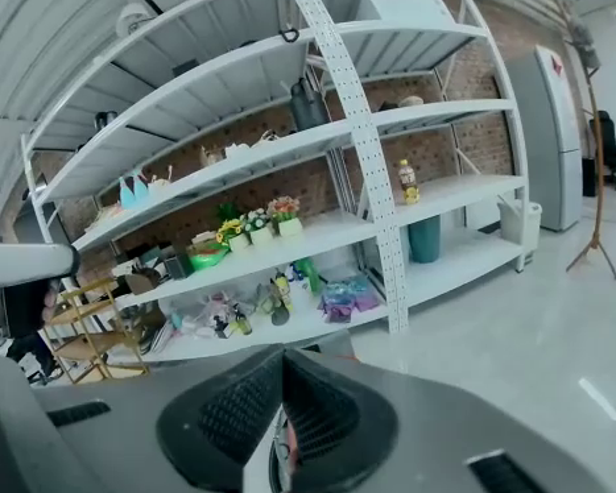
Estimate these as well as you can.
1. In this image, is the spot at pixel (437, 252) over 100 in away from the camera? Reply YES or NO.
NO
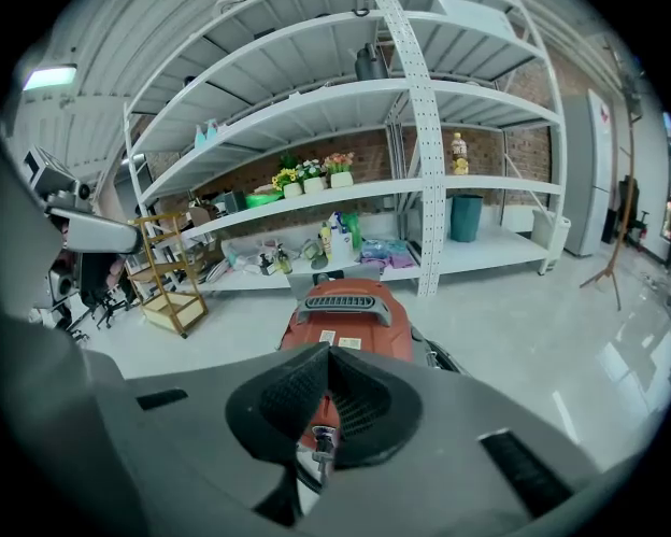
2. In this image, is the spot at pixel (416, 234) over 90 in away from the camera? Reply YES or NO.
NO
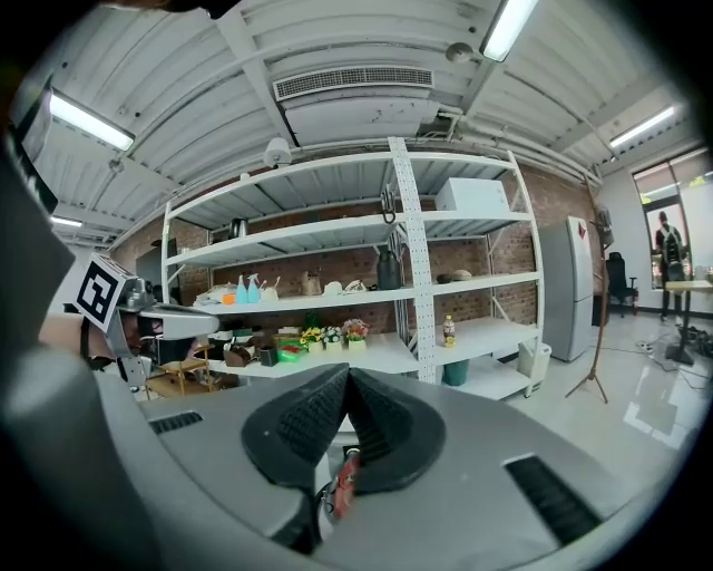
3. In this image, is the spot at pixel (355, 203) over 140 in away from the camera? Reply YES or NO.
NO
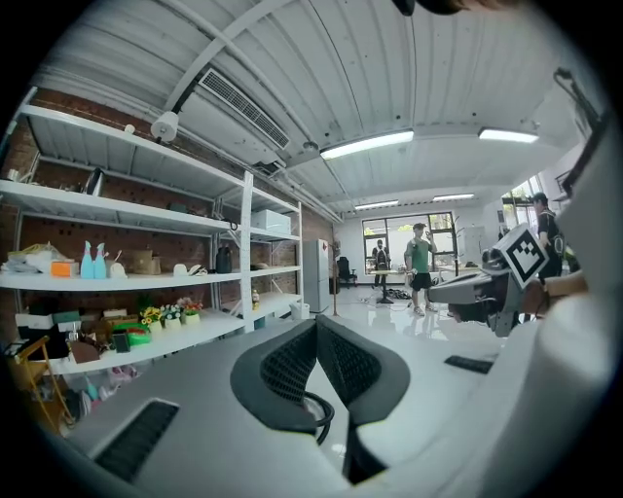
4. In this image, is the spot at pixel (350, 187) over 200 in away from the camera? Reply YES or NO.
NO
